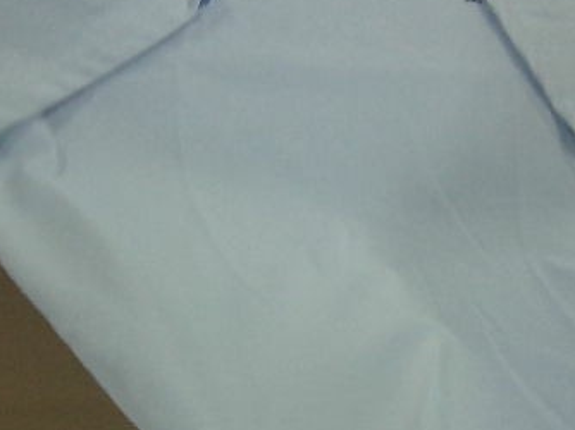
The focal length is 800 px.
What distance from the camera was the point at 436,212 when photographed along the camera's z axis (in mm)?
445

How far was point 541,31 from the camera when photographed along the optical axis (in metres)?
0.50

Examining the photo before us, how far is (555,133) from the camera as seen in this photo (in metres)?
0.49

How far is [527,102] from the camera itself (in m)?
0.49
